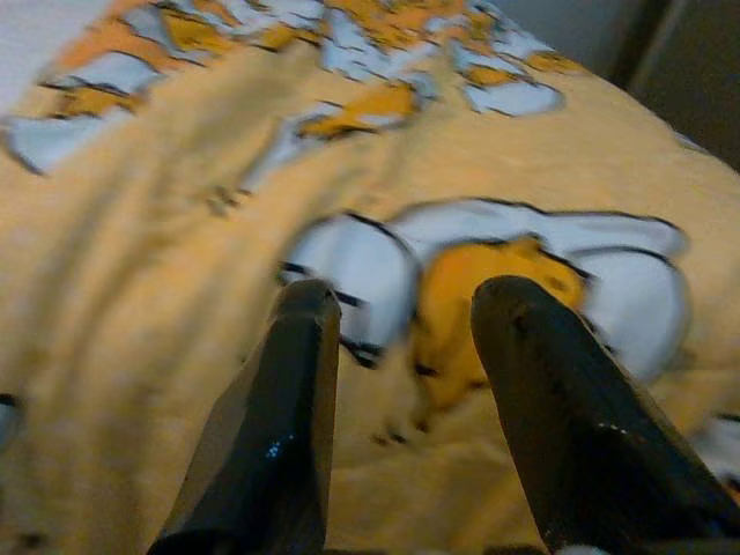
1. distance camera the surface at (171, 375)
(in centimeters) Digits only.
27.2
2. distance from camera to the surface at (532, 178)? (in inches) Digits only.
17.5
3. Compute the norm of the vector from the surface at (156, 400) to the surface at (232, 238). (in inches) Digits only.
4.3
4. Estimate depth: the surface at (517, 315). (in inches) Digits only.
3.2
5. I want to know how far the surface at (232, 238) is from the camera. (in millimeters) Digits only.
309
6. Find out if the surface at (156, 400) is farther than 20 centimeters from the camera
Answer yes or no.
Yes.
